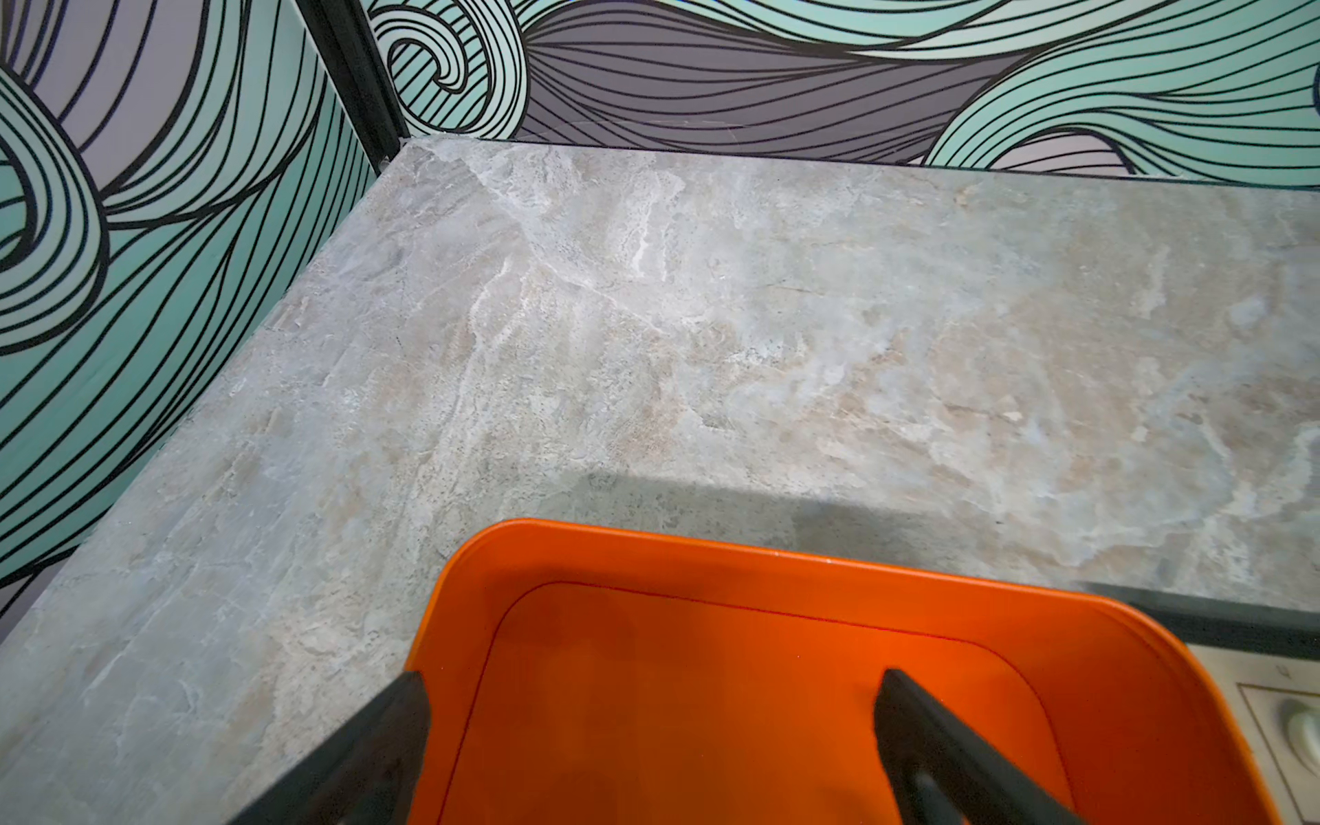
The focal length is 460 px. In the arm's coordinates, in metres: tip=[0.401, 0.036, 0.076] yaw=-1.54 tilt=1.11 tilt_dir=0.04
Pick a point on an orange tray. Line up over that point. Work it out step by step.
Orange tray: at (653, 677)
Where the gripper would land: (652, 729)
Error right in the image ≈ 0.000 m
Error up in the image ≈ 0.014 m
Image right, in the arm's axes = (cos(yaw), sin(yaw)) = (cos(-1.54), sin(-1.54)) = (0.031, -1.000)
Image up, in the arm's axes = (-sin(yaw), cos(yaw)) = (1.000, 0.031)
Move = error right × image right + error up × image up = 0.000 × (0.031, -1.000) + 0.014 × (1.000, 0.031) = (0.014, 0.000) m
New position = tip + move = (0.401, 0.036) + (0.014, 0.000) = (0.415, 0.036) m
Length of the move = √(0.014² + 0.000²) = 0.014 m
Lined up already (within 0.02 m)? 0.014 < 0.02, so yes
